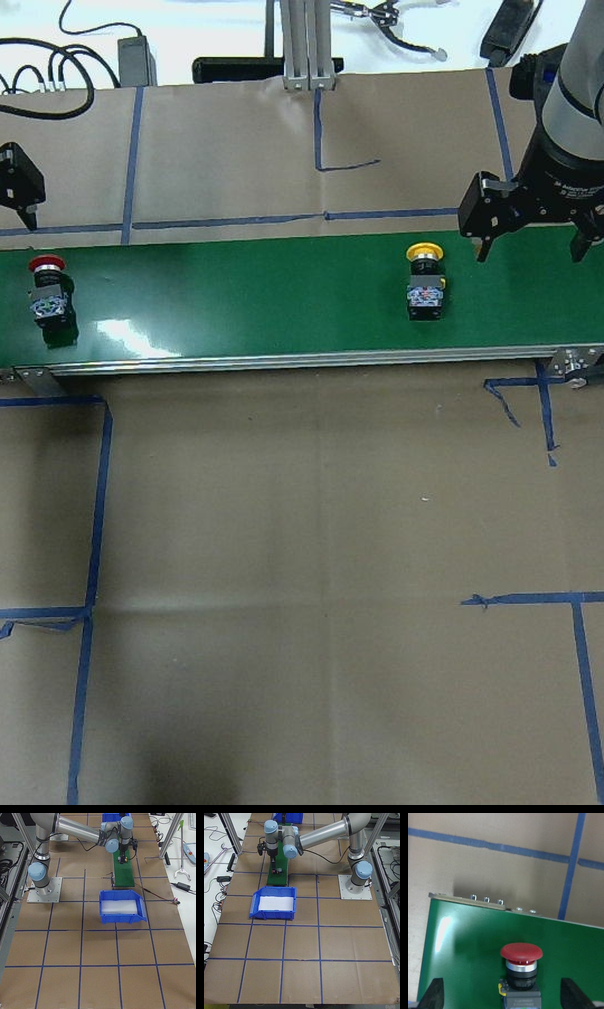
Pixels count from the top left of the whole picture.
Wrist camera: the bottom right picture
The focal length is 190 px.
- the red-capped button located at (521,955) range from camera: 0.189 m
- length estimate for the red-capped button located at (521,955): 0.043 m
